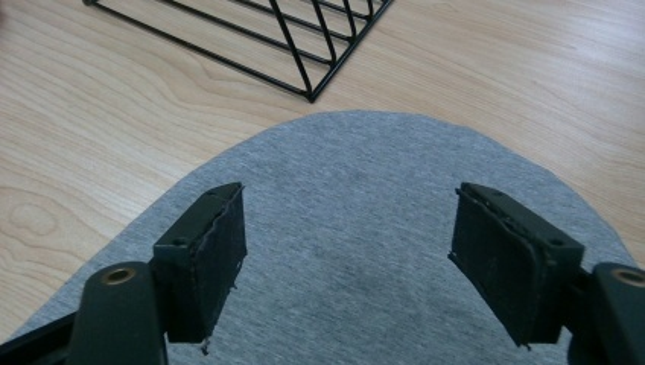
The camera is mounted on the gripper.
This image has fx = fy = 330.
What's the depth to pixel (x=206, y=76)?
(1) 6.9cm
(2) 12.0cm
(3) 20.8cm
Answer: (3)
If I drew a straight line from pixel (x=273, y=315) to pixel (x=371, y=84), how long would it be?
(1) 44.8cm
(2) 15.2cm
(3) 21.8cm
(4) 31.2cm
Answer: (2)
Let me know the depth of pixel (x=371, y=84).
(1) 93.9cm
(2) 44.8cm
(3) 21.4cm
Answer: (3)
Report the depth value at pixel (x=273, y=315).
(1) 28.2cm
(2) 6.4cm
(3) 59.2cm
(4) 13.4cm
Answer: (4)
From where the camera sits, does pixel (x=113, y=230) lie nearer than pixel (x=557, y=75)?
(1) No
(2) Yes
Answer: (2)
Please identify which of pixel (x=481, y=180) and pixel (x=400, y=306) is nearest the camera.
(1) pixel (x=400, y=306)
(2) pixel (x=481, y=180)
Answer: (1)
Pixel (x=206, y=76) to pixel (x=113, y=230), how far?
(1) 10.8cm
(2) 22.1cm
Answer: (1)
